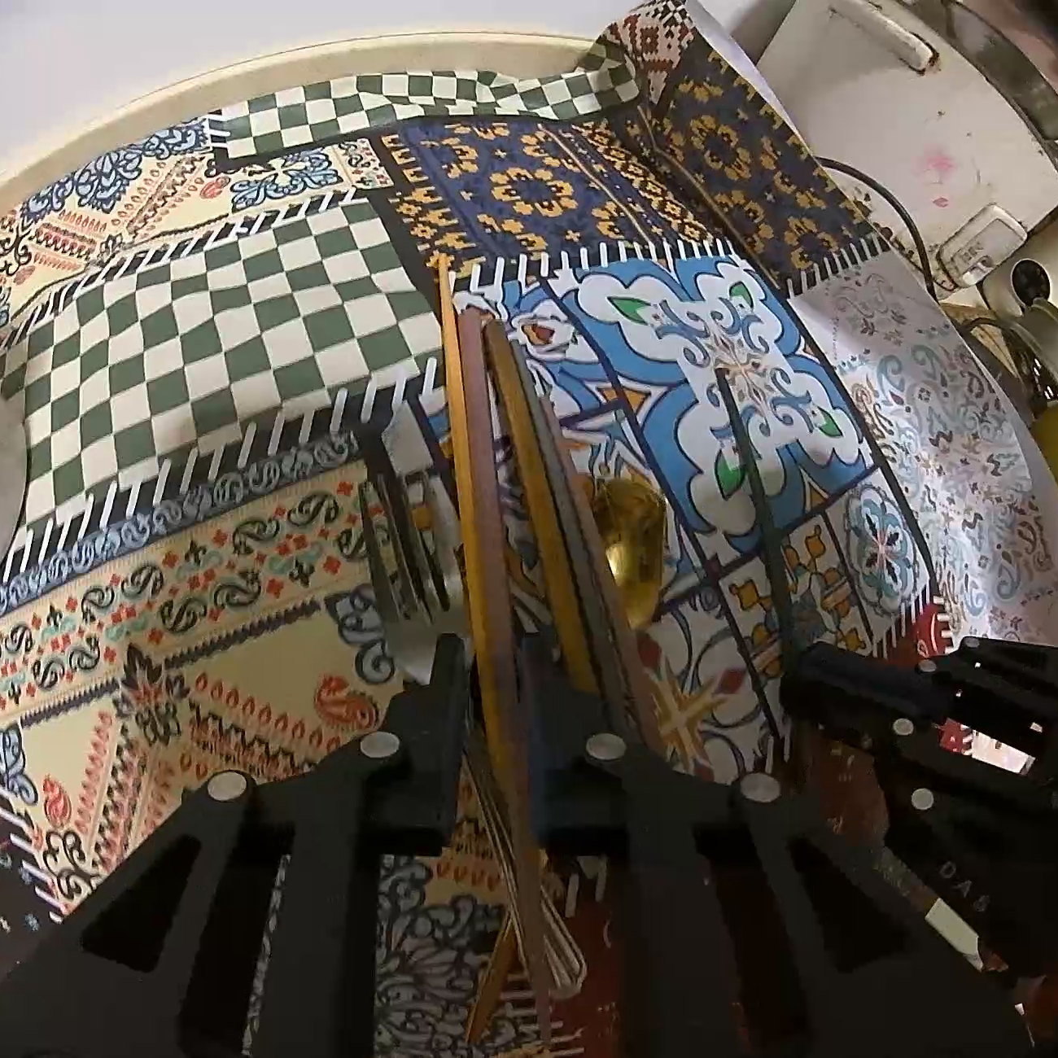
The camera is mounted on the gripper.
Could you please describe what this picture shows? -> A black robotic gripper is positioned over a bundle of chopsticks and other cutlery on a surface covered with a colourful patchwork-patterned cloth, with a second black gripper visible at the right.
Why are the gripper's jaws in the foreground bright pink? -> They are not pink; they are black.
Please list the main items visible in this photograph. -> Chopsticks, a fork, a gold-coloured spoon, a patterned cloth and black grippers.
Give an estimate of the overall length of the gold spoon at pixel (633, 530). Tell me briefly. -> In real life, the gold spoon at pixel (633, 530) is about 40 millimeters long.
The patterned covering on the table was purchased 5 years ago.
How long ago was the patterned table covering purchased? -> 5 years ago.
